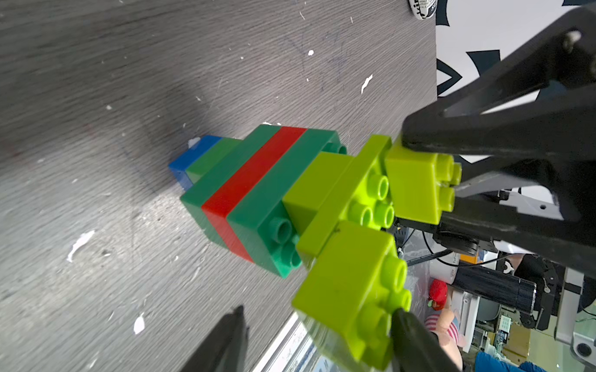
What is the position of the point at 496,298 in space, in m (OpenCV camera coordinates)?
(0.462, 0.242, 0.669)

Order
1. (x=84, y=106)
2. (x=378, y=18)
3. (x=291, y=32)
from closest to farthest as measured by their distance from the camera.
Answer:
(x=84, y=106) → (x=291, y=32) → (x=378, y=18)

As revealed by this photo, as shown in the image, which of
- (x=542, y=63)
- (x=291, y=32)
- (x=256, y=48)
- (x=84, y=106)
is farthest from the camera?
(x=291, y=32)

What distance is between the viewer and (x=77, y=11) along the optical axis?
134 mm

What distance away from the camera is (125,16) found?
5.83 inches

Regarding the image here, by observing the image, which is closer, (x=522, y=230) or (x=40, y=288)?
(x=522, y=230)

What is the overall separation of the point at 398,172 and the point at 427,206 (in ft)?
0.061

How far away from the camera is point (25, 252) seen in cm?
13.8

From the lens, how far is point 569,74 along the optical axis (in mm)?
101

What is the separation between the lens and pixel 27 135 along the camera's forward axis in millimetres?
130

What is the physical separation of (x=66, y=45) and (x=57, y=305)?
0.376 feet

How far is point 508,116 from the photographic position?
89mm

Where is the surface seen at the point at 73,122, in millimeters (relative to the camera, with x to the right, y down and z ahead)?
(-105, -29, 141)

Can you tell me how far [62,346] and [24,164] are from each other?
0.086 m

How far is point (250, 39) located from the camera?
0.208 meters

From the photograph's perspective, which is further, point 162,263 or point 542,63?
point 162,263

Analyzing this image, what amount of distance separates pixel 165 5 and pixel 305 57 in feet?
0.409

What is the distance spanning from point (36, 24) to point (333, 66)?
227mm

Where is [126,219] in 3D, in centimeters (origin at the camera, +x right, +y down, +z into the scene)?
(-9.4, 1.7, 16.7)

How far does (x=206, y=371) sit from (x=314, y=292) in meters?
0.032

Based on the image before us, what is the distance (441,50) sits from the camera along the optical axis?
581 mm

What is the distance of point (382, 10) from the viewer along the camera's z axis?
0.350 meters

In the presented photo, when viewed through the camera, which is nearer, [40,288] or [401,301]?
[401,301]
